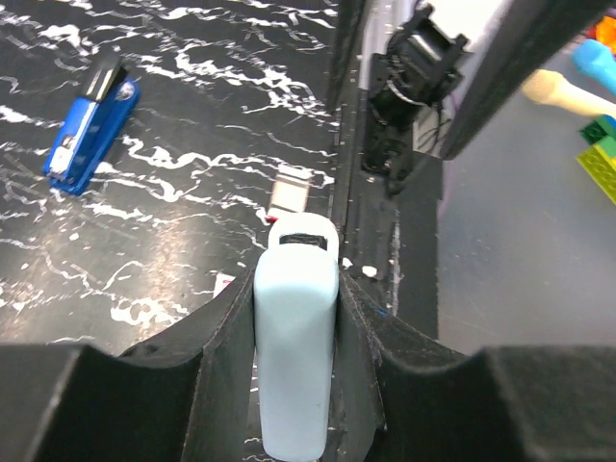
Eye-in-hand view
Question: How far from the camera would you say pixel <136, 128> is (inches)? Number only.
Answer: 17

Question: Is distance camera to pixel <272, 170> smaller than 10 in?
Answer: No

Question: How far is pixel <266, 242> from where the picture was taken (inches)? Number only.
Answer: 16

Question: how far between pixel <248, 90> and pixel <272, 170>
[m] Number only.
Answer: 0.12

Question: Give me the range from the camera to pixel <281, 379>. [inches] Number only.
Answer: 5

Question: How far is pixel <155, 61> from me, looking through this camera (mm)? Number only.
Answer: 461

